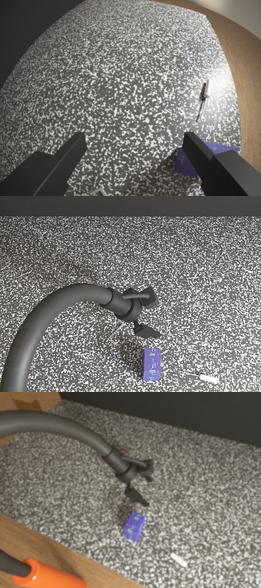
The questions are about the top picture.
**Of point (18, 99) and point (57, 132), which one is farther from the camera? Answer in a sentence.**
Comparing how far point (57, 132) and point (18, 99) are from the camera, the farther is point (18, 99).

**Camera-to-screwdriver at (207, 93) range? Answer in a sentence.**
The depth of the screwdriver at (207, 93) is 26 cm.

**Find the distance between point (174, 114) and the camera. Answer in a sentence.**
The estimated depth of point (174, 114) from the camera is 25 cm.

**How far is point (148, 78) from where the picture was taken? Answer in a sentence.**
In this image, the depth of point (148, 78) is roughly 30 cm.

